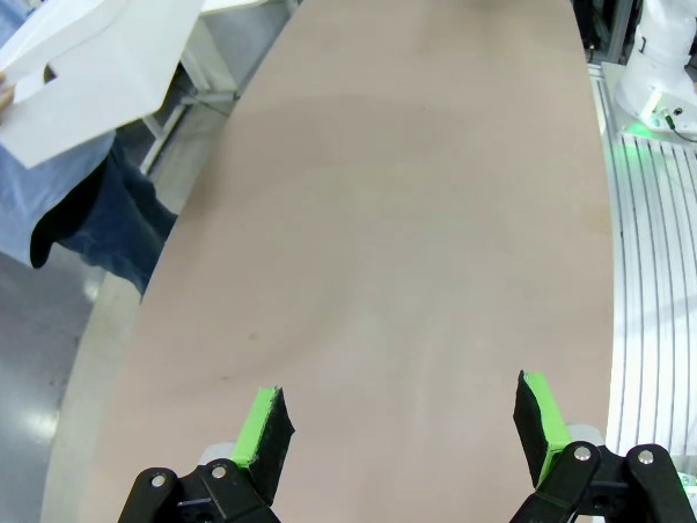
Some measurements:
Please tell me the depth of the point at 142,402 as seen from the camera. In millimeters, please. It's about 478 millimeters away.
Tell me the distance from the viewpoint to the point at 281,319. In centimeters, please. Approximately 49.4 centimeters.
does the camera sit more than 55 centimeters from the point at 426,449 No
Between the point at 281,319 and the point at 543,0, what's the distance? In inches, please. It comes to 33.0 inches.
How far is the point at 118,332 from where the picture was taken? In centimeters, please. Around 163.8 centimeters.
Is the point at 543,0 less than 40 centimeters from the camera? No
